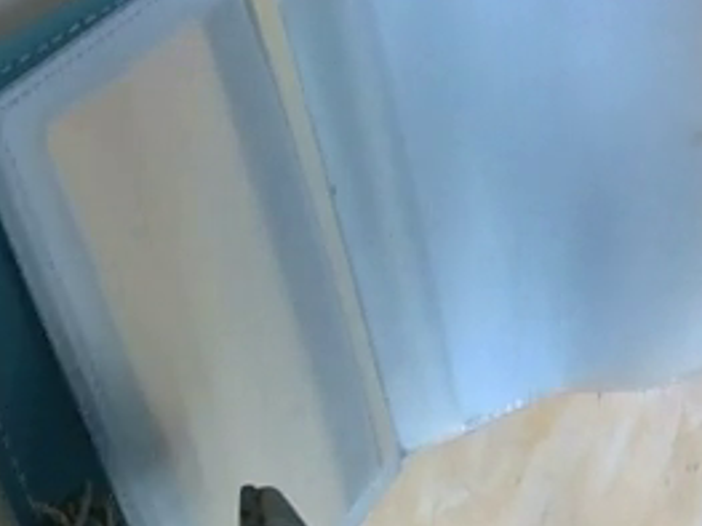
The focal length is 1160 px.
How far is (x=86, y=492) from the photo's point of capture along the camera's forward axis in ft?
0.450

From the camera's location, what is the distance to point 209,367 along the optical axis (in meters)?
0.162

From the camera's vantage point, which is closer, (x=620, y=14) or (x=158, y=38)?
(x=158, y=38)

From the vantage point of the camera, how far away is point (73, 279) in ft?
0.459

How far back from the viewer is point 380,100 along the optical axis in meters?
0.184

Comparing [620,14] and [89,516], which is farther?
[620,14]

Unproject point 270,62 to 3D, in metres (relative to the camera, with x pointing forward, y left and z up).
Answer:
(0.175, 0.013, 0.030)

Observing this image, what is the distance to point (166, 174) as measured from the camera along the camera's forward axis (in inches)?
6.09

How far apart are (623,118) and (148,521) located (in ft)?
0.311

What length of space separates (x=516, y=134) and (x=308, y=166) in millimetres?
33

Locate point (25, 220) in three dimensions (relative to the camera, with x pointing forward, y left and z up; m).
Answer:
(0.134, 0.039, 0.005)

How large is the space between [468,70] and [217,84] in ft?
0.136

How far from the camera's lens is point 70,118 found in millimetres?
140

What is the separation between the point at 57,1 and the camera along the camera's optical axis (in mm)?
149

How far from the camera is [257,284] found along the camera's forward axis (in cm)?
17.1

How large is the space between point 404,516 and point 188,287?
88mm
